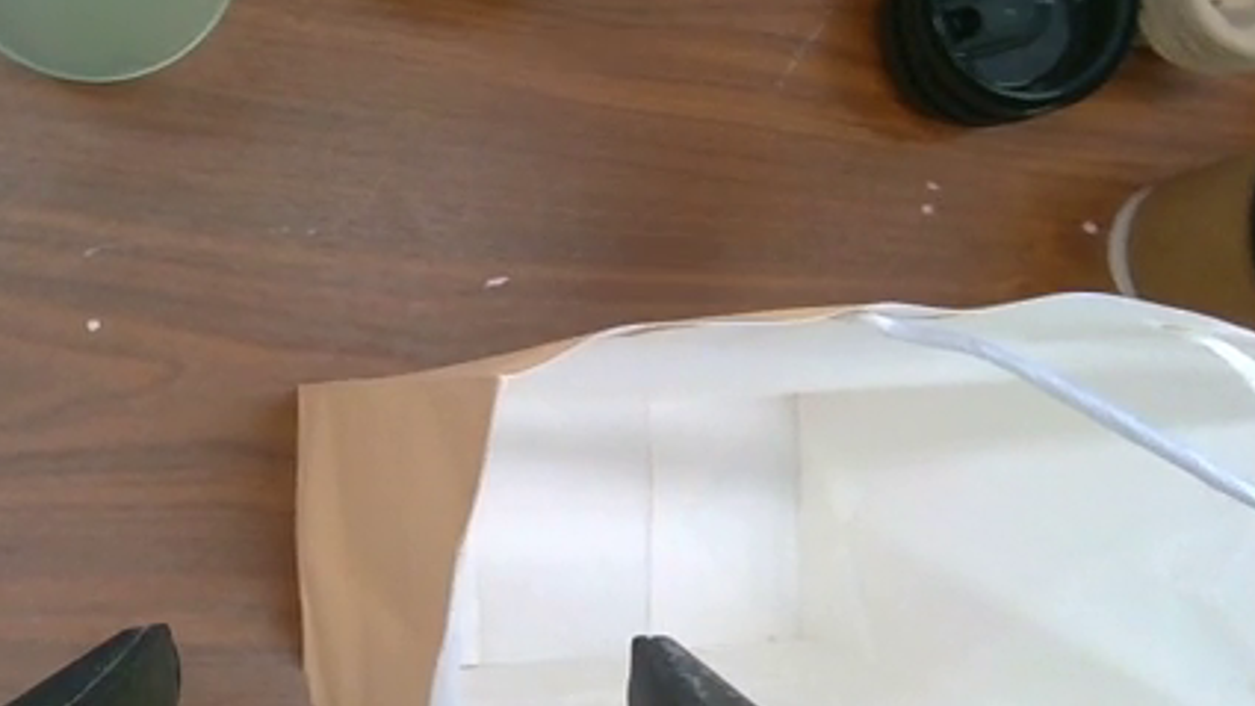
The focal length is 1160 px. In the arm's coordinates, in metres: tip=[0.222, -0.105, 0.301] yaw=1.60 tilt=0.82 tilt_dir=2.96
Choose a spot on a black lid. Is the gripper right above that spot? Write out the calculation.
Black lid: at (1017, 16)
Going straight down, the gripper lands at: (254, 496)
Gap right in the image ≈ 0.299 m
Gap up in the image ≈ 0.191 m
Image right, in the arm's axes = (cos(yaw), sin(yaw)) = (cos(1.60), sin(1.60)) = (-0.029, 1.000)
Image up, in the arm's axes = (-sin(yaw), cos(yaw)) = (-1.000, -0.029)
Move = gap right × image right + gap up × image up = 0.299 × (-0.029, 1.000) + 0.191 × (-1.000, -0.029) = (-0.200, 0.293) m
New position = tip + move = (0.222, -0.105) + (-0.200, 0.293) = (0.022, 0.188) m
Distance to move = √((-0.200)² + 0.293²) = 0.355 m
Lined up (within 0.02 m)? 0.355 ≥ 0.02, so no
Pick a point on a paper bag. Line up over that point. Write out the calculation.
Paper bag: at (1043, 559)
Going straight down, the gripper lands at: (254, 496)
Gap right in the image ≈ 0.216 m
Gap up in the image ≈ -0.010 m
Image right, in the arm's axes = (cos(yaw), sin(yaw)) = (cos(1.60), sin(1.60)) = (-0.029, 1.000)
Image up, in the arm's axes = (-sin(yaw), cos(yaw)) = (-1.000, -0.029)
Move = gap right × image right + gap up × image up = 0.216 × (-0.029, 1.000) + (-0.010) × (-1.000, -0.029) = (0.004, 0.216) m
New position = tip + move = (0.222, -0.105) + (0.004, 0.216) = (0.226, 0.111) m
Distance to move = √(0.004² + 0.216²) = 0.216 m
Lined up already (within 0.02 m)? 0.216 ≥ 0.02, so no
